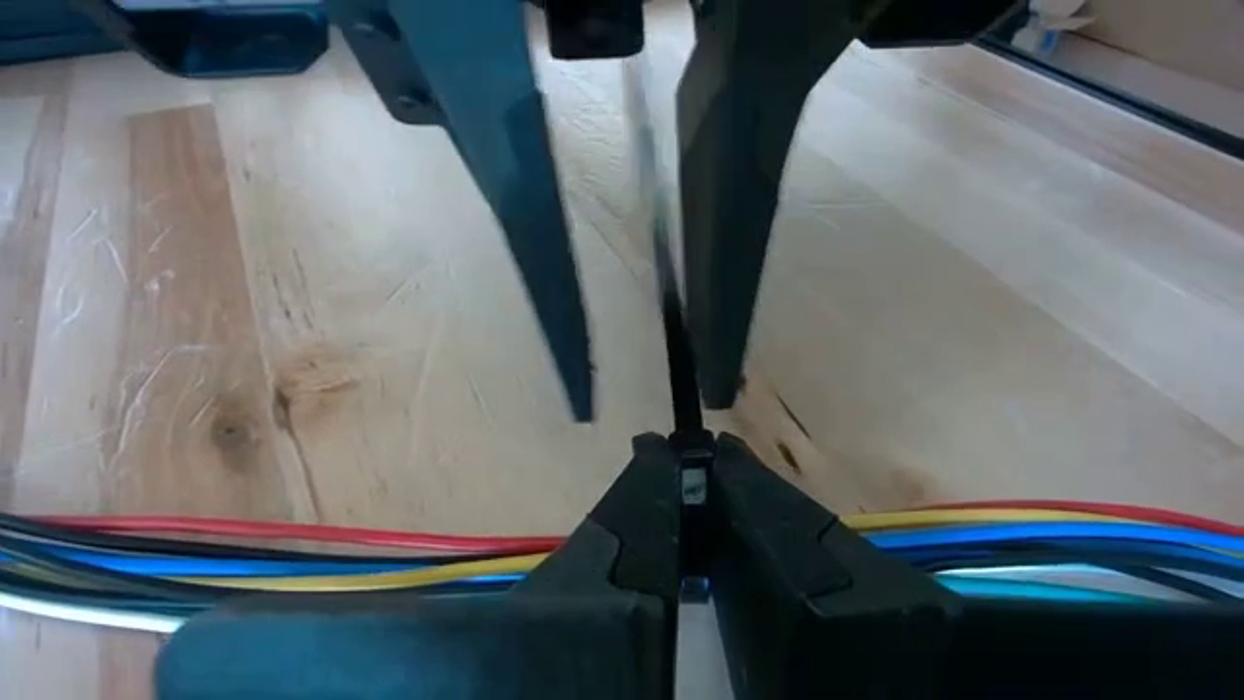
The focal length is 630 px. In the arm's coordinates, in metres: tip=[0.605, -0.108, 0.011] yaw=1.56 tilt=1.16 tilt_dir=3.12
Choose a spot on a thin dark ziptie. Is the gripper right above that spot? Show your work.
Thin dark ziptie: pixel (669, 333)
Where the gripper would land: (679, 504)
Gap right in the image ≈ 0.001 m
Gap up in the image ≈ 0.045 m
Image right, in the arm's axes = (cos(yaw), sin(yaw)) = (cos(1.56), sin(1.56)) = (0.011, 1.000)
Image up, in the arm's axes = (-sin(yaw), cos(yaw)) = (-1.000, 0.011)
Move = gap right * image right + gap up * image up = 0.001 * (0.011, 1.000) + 0.045 * (-1.000, 0.011) = (-0.045, 0.001) m
New position = tip + move = (0.605, -0.108) + (-0.045, 0.001) = (0.560, -0.107) m
Distance to move = sqrt((-0.045)^2 + 0.001^2) = 0.045 m
Lined up (within 0.02 m)? 0.045 >= 0.02, so no
